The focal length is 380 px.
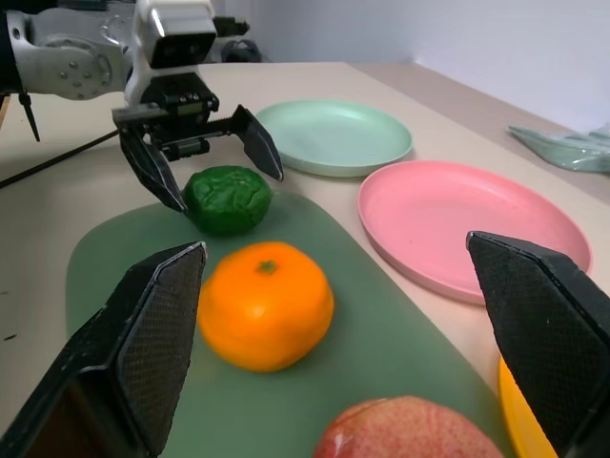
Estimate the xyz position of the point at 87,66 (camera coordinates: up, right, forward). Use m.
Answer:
(0.121, -0.160, 0.279)

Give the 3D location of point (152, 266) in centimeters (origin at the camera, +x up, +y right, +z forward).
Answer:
(-0.8, -3.0, 7.6)

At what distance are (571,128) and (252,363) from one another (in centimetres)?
64.9

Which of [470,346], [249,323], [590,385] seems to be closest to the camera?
[590,385]

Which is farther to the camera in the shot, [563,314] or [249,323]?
[249,323]

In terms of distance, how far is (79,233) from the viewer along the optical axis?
0.965 ft

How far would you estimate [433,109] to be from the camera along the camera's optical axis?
617mm

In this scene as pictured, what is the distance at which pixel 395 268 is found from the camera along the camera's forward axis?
0.975 ft

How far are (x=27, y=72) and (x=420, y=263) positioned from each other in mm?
330

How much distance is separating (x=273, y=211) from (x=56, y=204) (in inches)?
7.35

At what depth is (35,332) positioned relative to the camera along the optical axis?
8.87 inches

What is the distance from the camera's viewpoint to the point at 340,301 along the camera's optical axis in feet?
0.870

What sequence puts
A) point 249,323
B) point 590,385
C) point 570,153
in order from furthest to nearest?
point 570,153 > point 249,323 > point 590,385

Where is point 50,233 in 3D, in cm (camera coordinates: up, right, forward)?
(-0.5, -19.8, 29.3)

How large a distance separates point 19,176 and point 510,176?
52.1 centimetres

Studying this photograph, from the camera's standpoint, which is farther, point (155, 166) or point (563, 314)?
point (155, 166)

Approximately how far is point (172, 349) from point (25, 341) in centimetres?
20.4

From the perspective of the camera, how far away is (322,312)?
0.655ft

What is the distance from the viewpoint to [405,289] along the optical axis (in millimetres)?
281

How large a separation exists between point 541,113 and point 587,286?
0.695 meters

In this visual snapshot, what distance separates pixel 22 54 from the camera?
0.864ft

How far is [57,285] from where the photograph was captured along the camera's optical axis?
0.834 ft

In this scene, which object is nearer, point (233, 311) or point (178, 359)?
point (178, 359)
